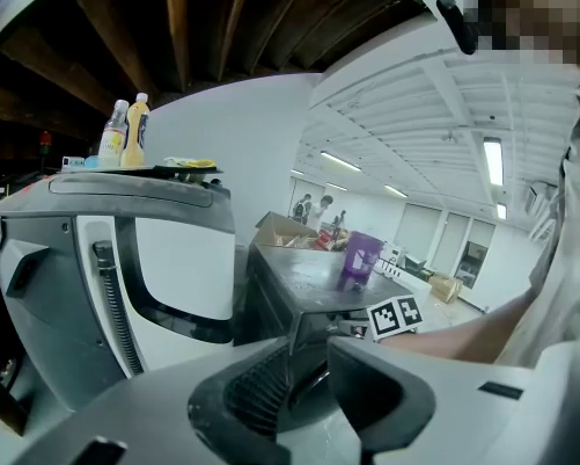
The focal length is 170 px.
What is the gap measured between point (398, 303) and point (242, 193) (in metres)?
1.58

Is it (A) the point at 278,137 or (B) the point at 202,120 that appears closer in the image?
(B) the point at 202,120

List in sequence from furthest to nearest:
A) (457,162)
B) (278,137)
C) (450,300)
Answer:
(450,300), (457,162), (278,137)

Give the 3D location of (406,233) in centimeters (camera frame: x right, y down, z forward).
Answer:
(347.5, -2.5, 456.0)

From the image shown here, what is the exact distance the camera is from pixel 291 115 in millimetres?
1655

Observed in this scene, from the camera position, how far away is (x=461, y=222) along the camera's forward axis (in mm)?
3523

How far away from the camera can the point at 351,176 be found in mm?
4978

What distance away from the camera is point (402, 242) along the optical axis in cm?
461.7

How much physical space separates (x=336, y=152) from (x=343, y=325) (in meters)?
4.53

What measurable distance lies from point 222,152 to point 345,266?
54.87 inches

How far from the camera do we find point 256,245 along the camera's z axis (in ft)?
2.78

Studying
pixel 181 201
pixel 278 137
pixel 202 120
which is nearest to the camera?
pixel 181 201

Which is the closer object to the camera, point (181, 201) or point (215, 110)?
point (181, 201)

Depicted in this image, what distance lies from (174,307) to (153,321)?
0.06 m

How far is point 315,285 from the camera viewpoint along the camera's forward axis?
1.799 ft

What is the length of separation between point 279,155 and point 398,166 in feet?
9.75

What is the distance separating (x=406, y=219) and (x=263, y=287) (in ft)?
17.81

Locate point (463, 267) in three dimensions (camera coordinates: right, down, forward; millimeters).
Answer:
(4572, 817, 3287)

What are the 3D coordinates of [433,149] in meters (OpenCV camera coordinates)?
(2.287, -1.434, 2.204)

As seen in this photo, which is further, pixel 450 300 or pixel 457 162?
pixel 450 300

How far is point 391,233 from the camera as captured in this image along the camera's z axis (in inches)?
177.70

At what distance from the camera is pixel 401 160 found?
3.15 meters

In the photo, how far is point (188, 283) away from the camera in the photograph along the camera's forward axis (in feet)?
1.25
